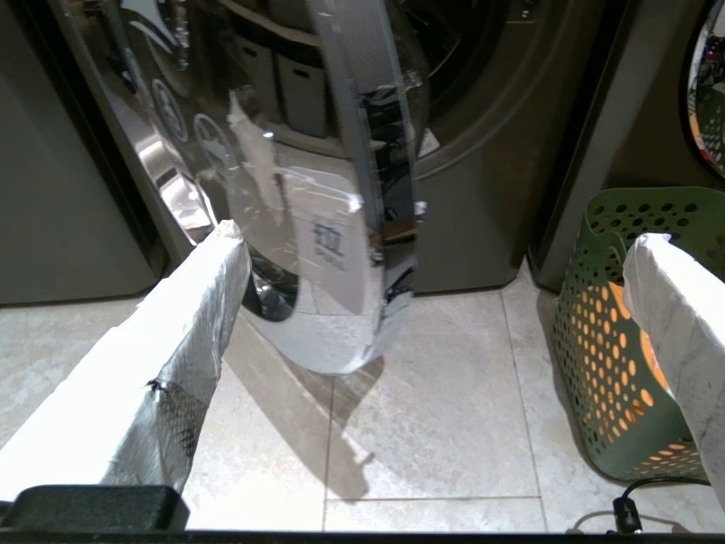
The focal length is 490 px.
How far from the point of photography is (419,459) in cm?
75.1

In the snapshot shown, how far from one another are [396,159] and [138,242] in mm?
789

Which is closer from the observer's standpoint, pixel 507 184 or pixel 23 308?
pixel 507 184

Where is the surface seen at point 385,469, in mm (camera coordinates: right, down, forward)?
(36, 301, 744)

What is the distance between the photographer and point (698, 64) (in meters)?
0.57

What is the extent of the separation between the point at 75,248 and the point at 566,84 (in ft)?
2.66

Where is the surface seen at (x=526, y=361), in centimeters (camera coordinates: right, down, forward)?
(29.3, 15.9, 85.4)

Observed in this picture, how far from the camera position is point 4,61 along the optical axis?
62.1 centimetres

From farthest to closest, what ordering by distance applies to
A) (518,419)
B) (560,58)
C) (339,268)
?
(518,419) > (560,58) > (339,268)

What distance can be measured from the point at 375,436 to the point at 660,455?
403 millimetres

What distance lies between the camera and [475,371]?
84.5 centimetres

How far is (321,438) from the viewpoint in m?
0.78

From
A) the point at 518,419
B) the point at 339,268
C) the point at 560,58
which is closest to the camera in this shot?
the point at 339,268

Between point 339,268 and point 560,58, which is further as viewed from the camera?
point 560,58

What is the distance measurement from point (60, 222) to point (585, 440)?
0.89 meters

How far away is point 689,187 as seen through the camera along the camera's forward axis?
2.308 feet

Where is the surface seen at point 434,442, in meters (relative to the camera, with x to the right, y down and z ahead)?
(0.115, 0.269, 0.768)

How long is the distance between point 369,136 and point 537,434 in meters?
0.70

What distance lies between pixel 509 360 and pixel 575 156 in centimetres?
36.3

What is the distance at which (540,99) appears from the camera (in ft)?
2.11

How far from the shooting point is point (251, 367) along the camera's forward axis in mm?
866

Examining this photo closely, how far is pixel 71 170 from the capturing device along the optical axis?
29.26 inches

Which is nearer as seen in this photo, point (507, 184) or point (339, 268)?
point (339, 268)
